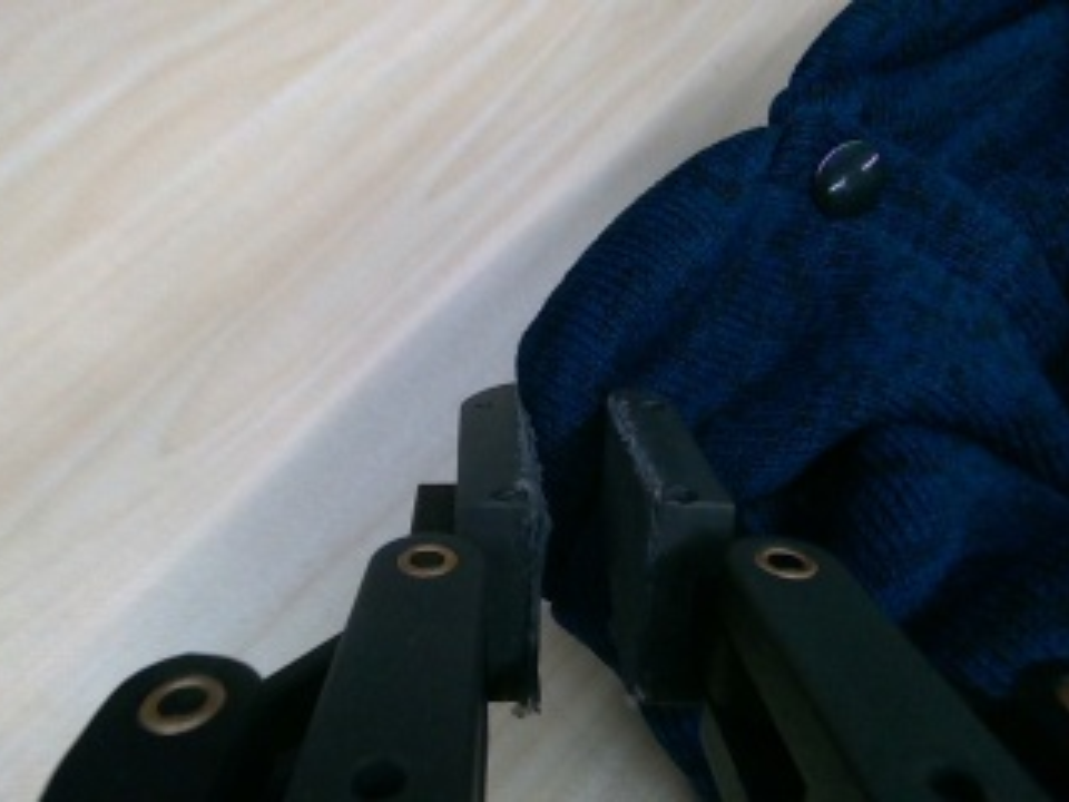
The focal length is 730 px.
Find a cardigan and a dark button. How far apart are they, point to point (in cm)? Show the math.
Cardigan: pixel (873, 335), depth ≈ 10.6 cm
Dark button: pixel (850, 178), depth ≈ 11.2 cm
Offset across the image ≈ 2.5 cm
Depth offset = 11.2 - 10.6 = 0.6 cm
Total distance = sqrt(offset across the image^2 + depth offset^2) = sqrt(2.5^2 + 0.6^2) = 2.6 cm
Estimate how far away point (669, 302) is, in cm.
10.1
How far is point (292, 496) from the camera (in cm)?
17.7
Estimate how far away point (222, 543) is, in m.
0.17
